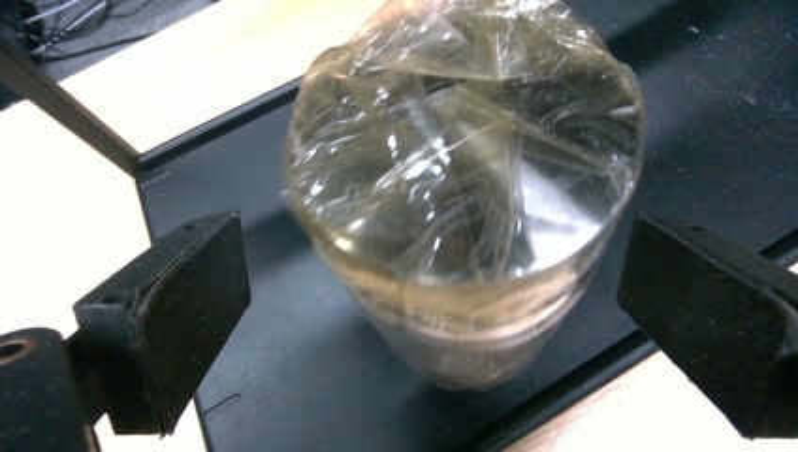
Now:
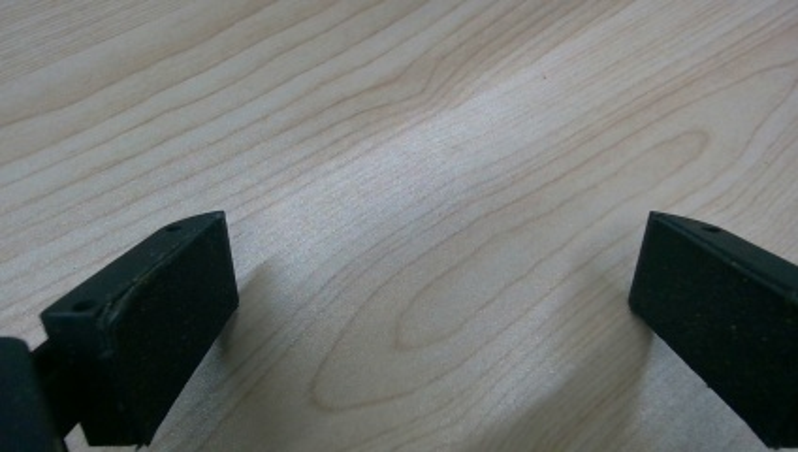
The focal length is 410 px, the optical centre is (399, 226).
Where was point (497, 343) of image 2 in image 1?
out of view
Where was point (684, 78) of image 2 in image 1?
out of view
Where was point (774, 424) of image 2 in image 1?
on the gripper
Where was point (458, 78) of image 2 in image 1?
out of view
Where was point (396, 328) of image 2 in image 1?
out of view
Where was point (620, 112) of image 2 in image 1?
out of view
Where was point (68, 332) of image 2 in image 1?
on the gripper
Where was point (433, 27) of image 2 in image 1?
out of view
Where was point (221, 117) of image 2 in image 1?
out of view
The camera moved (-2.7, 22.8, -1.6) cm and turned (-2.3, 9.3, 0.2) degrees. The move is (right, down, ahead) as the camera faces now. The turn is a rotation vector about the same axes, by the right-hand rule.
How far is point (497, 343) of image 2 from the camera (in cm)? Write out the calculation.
Match in image 1: out of view, so can't triangulate
Estimated depth ≈ 9.2 cm
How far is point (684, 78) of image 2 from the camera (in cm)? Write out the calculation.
Match in image 1: out of view, so can't triangulate
Estimated depth ≈ 12.4 cm
